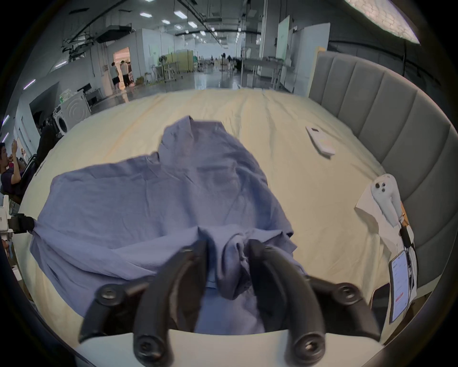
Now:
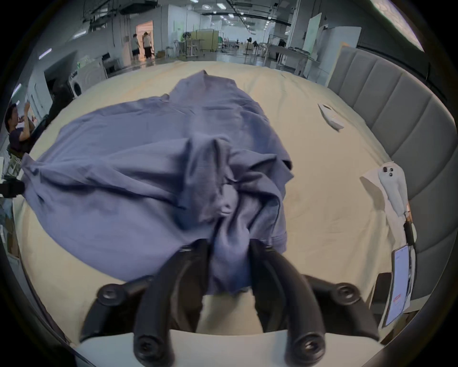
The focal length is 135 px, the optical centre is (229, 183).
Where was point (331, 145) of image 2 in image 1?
[326, 181]
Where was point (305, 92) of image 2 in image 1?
[291, 114]
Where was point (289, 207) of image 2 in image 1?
hidden
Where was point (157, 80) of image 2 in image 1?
[141, 126]
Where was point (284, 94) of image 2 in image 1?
[272, 125]
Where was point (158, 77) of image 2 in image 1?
[141, 119]
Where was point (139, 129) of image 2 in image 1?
[135, 204]
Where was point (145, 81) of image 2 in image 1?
[128, 126]
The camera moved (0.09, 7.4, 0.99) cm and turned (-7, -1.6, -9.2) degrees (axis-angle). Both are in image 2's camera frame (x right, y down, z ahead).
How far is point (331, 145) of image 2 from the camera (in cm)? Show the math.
Match in image 1: (326, 181)
Lens distortion: too large to triangulate
Depth by eye ≈ 20.6 cm
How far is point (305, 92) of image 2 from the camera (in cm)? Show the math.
Match in image 1: (291, 114)
Lens distortion: too large to triangulate
Depth by eye ≈ 37.2 cm
